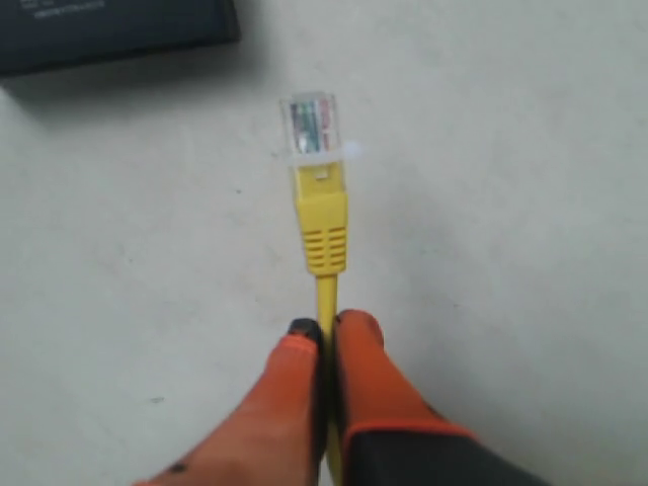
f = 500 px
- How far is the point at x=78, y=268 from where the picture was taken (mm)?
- 187 millimetres
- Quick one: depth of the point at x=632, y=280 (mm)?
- 187 millimetres
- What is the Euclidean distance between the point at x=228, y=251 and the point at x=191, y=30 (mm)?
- 77 millimetres
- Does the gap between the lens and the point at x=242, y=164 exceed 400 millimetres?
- no
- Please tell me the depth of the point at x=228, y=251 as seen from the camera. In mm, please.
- 185 millimetres
